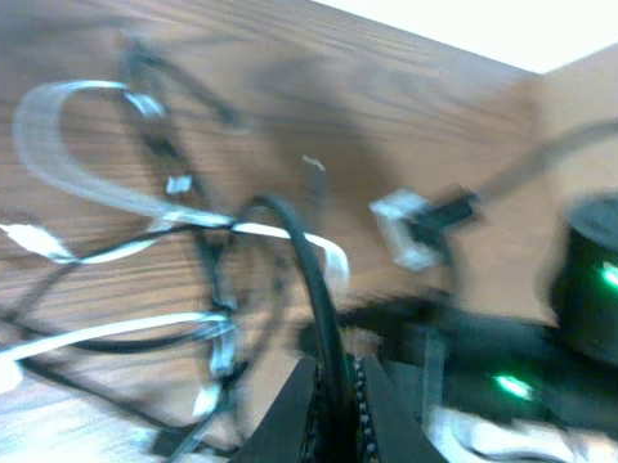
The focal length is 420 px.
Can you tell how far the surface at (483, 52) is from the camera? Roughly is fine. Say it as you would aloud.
Sixty-nine centimetres.
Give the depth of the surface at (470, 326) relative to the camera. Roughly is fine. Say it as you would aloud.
Twenty-two centimetres.
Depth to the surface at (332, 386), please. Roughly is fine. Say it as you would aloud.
Eight centimetres.
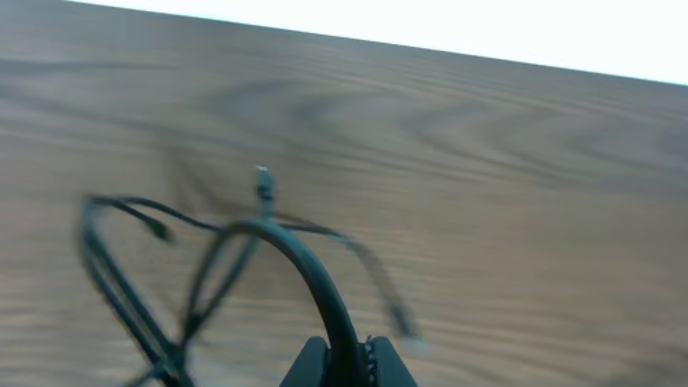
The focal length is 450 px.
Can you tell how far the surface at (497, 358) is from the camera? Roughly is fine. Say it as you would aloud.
Thirty-nine centimetres.
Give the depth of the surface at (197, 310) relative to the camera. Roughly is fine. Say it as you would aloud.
Thirty-six centimetres.
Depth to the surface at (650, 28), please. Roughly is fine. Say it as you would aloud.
Forty-nine centimetres.
